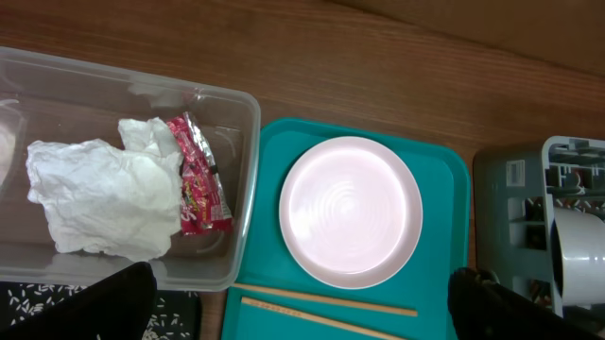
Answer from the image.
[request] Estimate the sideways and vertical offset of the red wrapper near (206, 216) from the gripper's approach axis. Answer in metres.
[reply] Left 0.11 m, then down 0.13 m.
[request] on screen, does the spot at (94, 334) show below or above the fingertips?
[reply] Below.
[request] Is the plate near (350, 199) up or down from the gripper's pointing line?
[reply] Down.
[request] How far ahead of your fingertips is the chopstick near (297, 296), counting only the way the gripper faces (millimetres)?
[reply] About 195 mm.
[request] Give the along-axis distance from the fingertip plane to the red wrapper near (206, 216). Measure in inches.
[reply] About 9 in.
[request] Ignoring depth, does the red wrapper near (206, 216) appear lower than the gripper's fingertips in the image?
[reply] No.
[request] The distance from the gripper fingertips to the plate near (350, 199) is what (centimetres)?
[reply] About 31 cm.
